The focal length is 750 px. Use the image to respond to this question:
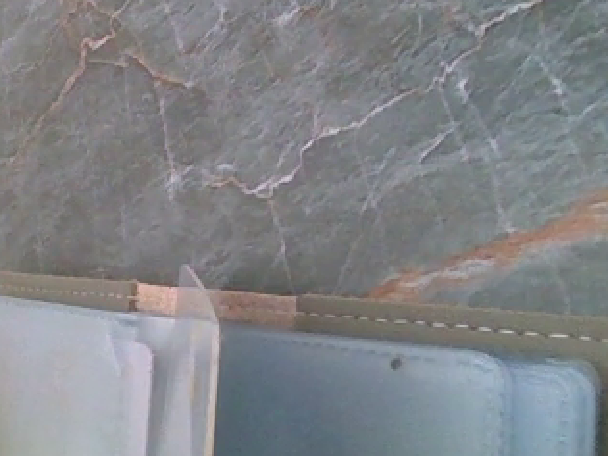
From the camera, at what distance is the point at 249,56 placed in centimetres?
14.4

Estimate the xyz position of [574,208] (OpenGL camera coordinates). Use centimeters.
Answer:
(3.4, 0.2, -10.1)

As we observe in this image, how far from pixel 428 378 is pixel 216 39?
0.282ft

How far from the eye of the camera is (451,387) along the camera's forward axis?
9.3cm

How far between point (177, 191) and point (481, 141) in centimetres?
6.5

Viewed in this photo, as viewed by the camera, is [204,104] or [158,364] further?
[204,104]

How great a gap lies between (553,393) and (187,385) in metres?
0.058

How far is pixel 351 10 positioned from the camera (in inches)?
5.12

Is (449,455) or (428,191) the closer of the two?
(449,455)

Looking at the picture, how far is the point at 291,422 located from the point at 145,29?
0.325 ft

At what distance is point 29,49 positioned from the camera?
7.93 inches

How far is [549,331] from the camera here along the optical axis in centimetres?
9.9

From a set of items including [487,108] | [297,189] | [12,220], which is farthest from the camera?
[12,220]

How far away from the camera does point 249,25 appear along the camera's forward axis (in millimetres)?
145

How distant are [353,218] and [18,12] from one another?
0.139m

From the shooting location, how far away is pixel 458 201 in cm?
11.2

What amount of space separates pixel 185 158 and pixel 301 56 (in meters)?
0.033

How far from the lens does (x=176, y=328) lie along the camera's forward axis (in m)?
0.128

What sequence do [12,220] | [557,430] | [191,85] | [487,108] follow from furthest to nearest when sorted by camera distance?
1. [12,220]
2. [191,85]
3. [487,108]
4. [557,430]

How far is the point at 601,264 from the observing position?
98mm

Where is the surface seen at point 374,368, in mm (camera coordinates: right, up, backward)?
(9, -19, -101)

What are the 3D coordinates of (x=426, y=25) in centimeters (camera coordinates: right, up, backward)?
(1.9, 3.1, -12.0)

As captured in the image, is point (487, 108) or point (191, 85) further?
point (191, 85)
